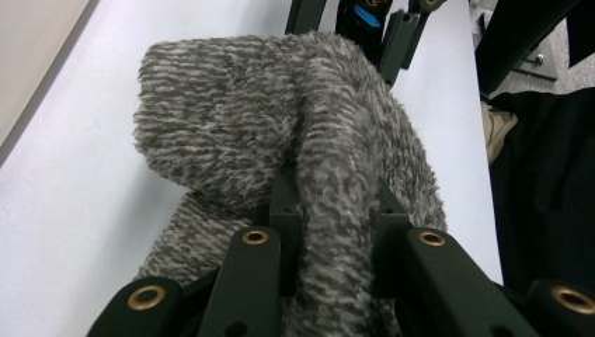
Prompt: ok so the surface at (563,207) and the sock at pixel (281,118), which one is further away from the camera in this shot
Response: surface at (563,207)

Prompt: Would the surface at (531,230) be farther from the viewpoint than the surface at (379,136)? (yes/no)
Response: yes

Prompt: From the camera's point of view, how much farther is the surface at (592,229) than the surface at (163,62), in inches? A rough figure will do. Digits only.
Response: 5

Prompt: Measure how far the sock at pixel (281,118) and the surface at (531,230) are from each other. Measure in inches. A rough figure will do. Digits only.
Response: 10

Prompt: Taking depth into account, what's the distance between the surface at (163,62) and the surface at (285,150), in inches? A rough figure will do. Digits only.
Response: 2

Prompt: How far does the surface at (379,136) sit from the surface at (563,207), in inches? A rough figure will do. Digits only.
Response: 9

